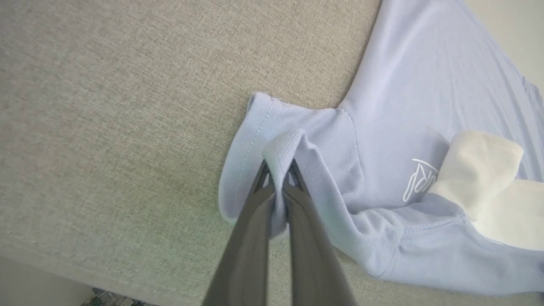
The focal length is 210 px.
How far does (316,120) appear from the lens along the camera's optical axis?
140 millimetres

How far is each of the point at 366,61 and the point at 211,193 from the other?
15.4cm

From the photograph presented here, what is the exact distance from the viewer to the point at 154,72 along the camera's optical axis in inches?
4.56

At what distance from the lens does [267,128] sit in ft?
0.430

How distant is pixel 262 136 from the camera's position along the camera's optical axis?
13.0 centimetres

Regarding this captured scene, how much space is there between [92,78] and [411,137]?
230 millimetres

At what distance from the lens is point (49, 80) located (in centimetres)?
9.9

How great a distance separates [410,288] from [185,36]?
0.270 m

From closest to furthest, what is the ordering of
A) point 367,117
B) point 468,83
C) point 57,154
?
point 57,154 < point 367,117 < point 468,83

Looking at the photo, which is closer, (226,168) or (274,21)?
(226,168)

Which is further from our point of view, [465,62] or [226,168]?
[465,62]

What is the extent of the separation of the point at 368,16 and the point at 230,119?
0.159m

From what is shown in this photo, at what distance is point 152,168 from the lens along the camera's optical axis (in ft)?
0.370

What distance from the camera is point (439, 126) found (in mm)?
196

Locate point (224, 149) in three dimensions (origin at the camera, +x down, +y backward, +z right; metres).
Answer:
(0.002, -0.125, -0.028)

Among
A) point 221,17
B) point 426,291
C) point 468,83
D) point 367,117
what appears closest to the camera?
point 221,17

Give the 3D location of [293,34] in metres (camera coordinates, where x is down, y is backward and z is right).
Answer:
(-0.080, -0.150, 0.016)

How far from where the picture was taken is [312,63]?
152 millimetres

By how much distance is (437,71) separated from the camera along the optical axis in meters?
0.208

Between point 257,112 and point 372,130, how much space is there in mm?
92

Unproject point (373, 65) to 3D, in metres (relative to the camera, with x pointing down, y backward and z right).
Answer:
(-0.065, -0.166, 0.082)

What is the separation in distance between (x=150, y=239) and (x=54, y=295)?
0.053m

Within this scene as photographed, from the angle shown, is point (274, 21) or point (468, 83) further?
point (468, 83)
